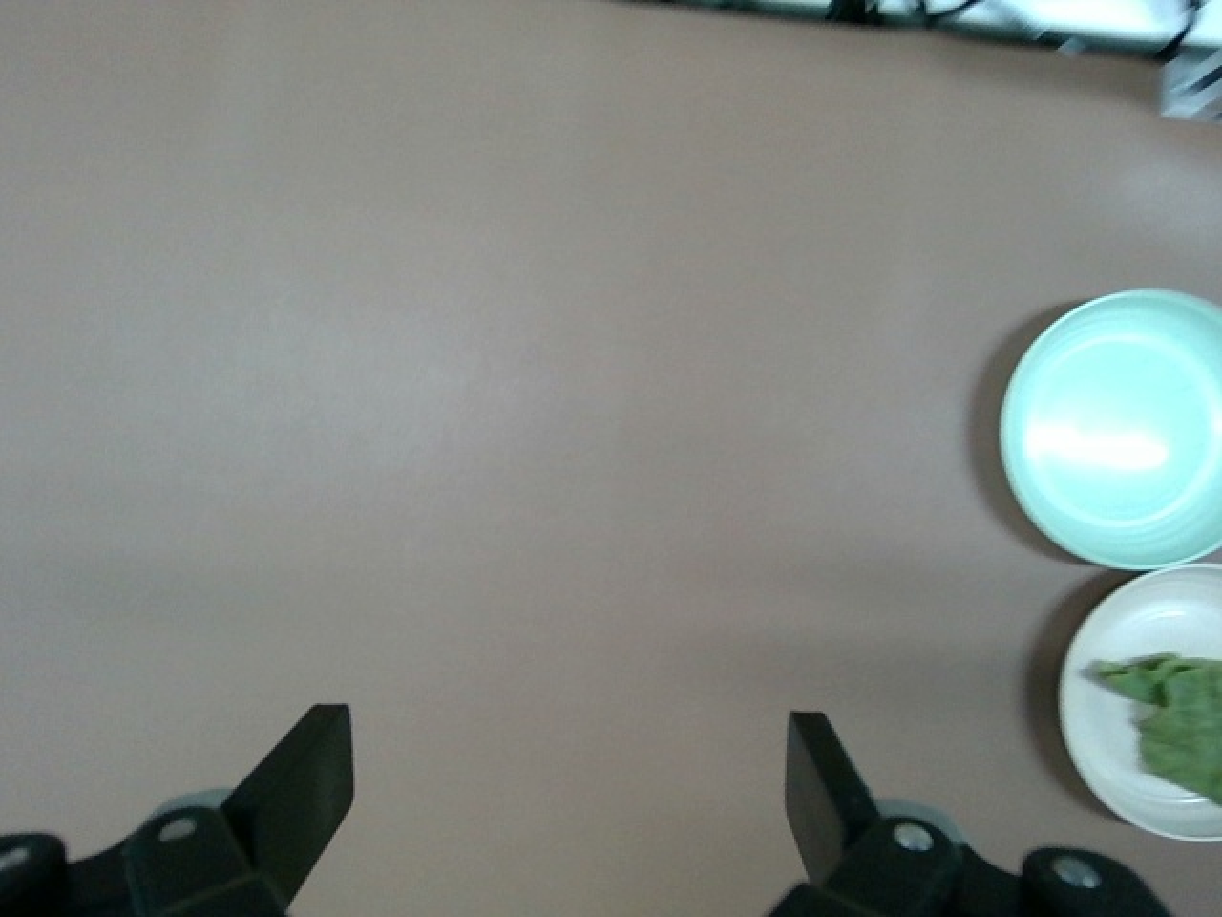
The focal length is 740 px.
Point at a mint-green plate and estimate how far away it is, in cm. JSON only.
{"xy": [1114, 396], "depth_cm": 54.0}
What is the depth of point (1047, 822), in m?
0.549
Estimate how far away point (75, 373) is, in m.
0.556
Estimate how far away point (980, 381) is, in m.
0.548
